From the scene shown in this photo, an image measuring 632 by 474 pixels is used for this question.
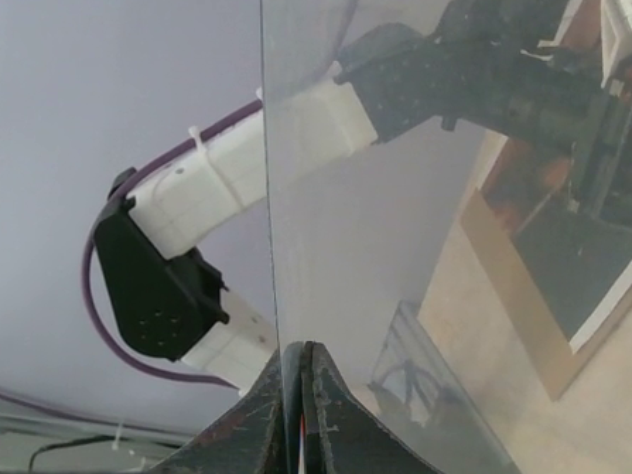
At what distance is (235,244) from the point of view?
83.8 centimetres

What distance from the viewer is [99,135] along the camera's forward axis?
760mm

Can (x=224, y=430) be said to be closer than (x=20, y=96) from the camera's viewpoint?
Yes

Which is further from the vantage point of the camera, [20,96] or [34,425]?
[34,425]

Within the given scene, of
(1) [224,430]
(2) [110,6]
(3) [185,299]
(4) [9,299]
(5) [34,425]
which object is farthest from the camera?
(5) [34,425]

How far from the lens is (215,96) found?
2.521ft

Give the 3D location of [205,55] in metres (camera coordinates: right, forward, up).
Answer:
(-0.133, 0.750, 0.218)

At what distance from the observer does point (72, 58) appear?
0.73m

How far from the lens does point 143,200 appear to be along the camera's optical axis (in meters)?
0.43

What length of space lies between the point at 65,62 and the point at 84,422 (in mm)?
507

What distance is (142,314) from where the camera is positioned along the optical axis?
1.489ft

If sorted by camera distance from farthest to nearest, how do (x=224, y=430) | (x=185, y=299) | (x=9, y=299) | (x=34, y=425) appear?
(x=34, y=425) → (x=9, y=299) → (x=185, y=299) → (x=224, y=430)

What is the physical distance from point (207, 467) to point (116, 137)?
744 mm

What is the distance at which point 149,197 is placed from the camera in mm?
431

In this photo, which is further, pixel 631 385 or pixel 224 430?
pixel 631 385

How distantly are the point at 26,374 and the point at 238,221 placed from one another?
37.1 centimetres

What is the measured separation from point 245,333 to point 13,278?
454 millimetres

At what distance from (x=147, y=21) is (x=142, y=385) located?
0.50 m

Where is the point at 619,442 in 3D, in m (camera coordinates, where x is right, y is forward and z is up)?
(0.236, 0.463, -0.159)

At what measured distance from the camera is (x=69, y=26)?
715 millimetres

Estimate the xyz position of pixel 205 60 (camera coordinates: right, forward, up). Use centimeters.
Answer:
(-13.3, 75.2, 21.3)

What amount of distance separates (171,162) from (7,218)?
0.43 meters

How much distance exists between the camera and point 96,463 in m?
0.91
